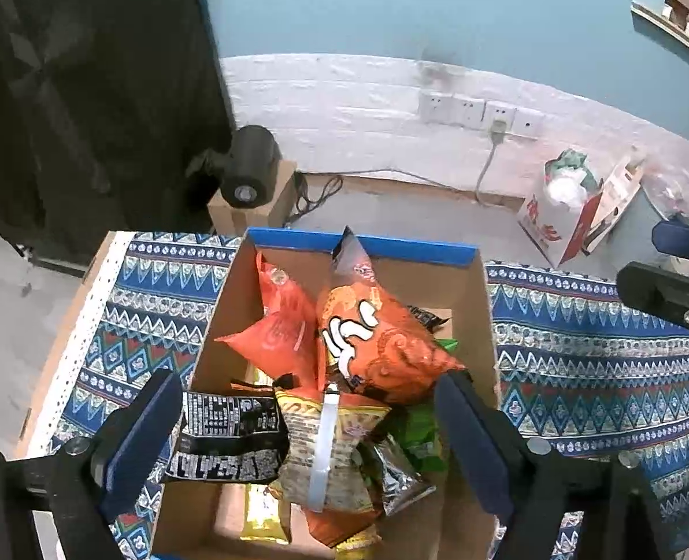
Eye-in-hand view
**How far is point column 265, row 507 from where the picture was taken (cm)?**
25.9cm

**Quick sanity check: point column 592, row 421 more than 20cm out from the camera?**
Yep

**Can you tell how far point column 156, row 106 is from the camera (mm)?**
553mm

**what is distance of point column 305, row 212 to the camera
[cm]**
99.6cm

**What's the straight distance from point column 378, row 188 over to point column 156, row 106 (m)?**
0.671m

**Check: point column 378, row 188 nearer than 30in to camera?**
Nope

